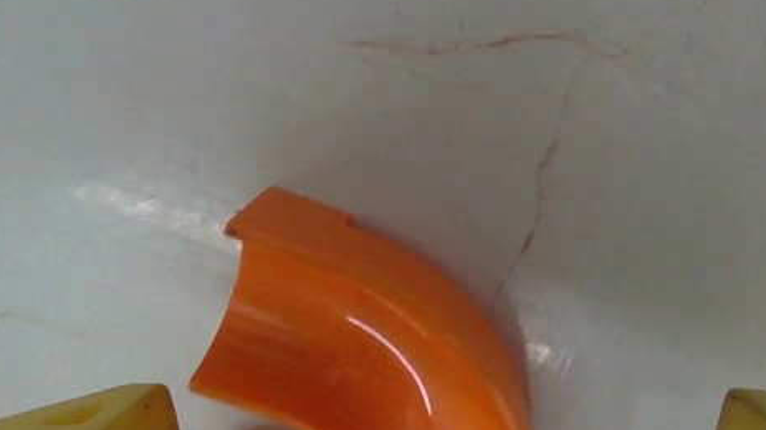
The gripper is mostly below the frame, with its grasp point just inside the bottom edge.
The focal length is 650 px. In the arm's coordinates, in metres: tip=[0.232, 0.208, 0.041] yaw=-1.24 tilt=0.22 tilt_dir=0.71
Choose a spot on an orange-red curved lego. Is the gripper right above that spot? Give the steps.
Orange-red curved lego: pixel (348, 343)
Where the gripper would land: (452, 386)
Offset right in the image ≈ -0.017 m
Offset up in the image ≈ 0.004 m
Image right, in the arm's axes = (cos(yaw), sin(yaw)) = (cos(-1.24), sin(-1.24)) = (0.325, -0.946)
Image up, in the arm's axes = (-sin(yaw), cos(yaw)) = (0.946, 0.325)
Move = offset right × image right + offset up × image up = -0.017 × (0.325, -0.946) + 0.004 × (0.946, 0.325) = (-0.002, 0.017) m
Goal = tip + move = (0.232, 0.208) + (-0.002, 0.017) = (0.230, 0.225) m
Length of the move = √((-0.002)² + 0.017²) = 0.017 m
Lined up (within 0.02 m)? 0.017 < 0.02, so yes
